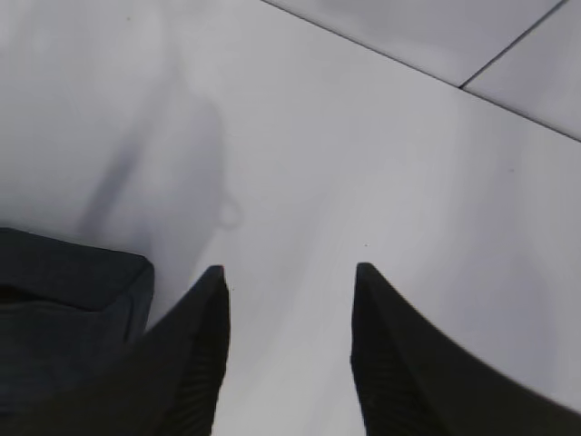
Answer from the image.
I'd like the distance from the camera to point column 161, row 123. It's roughly 0.374 meters from the lens.
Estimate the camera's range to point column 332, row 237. It's 0.370 meters away.
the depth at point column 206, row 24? It's about 0.389 meters away.
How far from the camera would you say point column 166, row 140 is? Roughly 0.373 meters.
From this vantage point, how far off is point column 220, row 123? 0.377 meters.
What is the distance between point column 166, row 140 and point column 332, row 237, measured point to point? Close to 0.161 meters.
